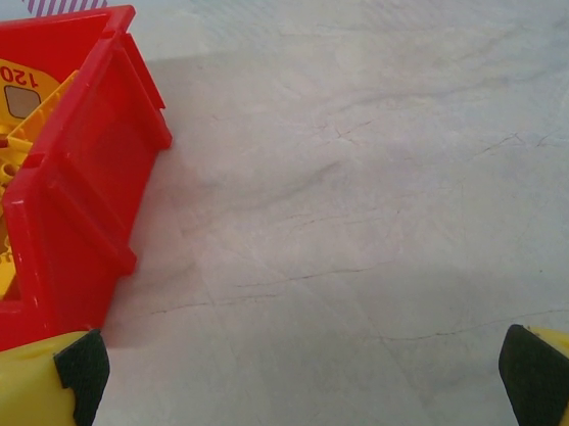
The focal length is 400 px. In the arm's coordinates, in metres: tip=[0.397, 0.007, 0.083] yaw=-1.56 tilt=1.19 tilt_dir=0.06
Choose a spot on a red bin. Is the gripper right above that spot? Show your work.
Red bin: at (72, 200)
Spot straight below the gripper: (326, 424)
Gap right in the image: about -0.090 m
Gap up in the image: about 0.065 m
Image right, in the arm's axes = (cos(yaw), sin(yaw)) = (cos(-1.56), sin(-1.56)) = (0.011, -1.000)
Image up, in the arm's axes = (-sin(yaw), cos(yaw)) = (1.000, 0.011)
Move = gap right * image right + gap up * image up = -0.090 * (0.011, -1.000) + 0.065 * (1.000, 0.011) = (0.064, 0.091) m
Target = tip + move = (0.397, 0.007) + (0.064, 0.091) = (0.461, 0.098) m
Distance to move = sqrt(0.064^2 + 0.091^2) = 0.111 m
Lined up (within 0.02 m)? 0.111 >= 0.02, so no
